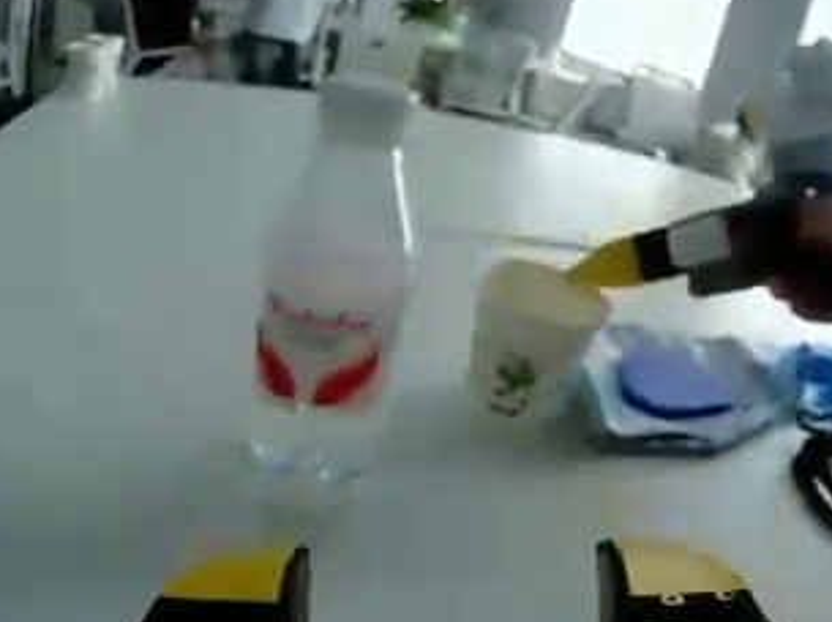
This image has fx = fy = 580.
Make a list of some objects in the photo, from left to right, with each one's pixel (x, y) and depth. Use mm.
white paper cup: [91, 61]; 702 mm
clear plastic bottle: [336, 274]; 183 mm
white chair: [484, 80]; 3217 mm
white paper cup: [536, 326]; 277 mm
white chair: [549, 88]; 3149 mm
white chair: [661, 107]; 2255 mm

